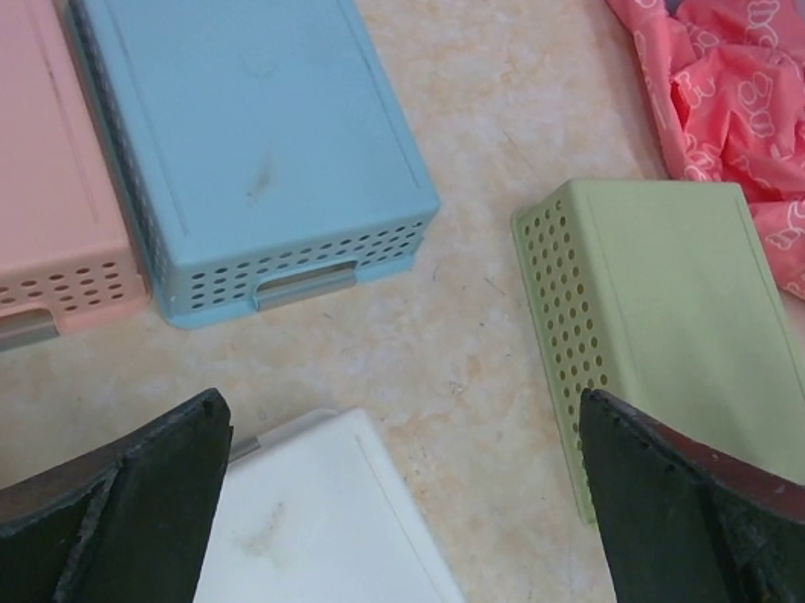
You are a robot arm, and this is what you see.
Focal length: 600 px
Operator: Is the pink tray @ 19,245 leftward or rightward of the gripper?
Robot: Left, judging by the image.
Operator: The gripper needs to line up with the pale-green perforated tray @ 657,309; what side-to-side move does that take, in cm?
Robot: I'd say 19.7 cm right.
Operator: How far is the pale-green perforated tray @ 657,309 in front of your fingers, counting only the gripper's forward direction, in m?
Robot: Around 0.232 m forward.
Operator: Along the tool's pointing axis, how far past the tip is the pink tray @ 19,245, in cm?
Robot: Still 16.5 cm.
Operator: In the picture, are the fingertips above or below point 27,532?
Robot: In the picture, the fingertips are above point 27,532.
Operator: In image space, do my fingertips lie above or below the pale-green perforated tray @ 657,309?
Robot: In the picture, the fingertips are below the pale-green perforated tray @ 657,309.
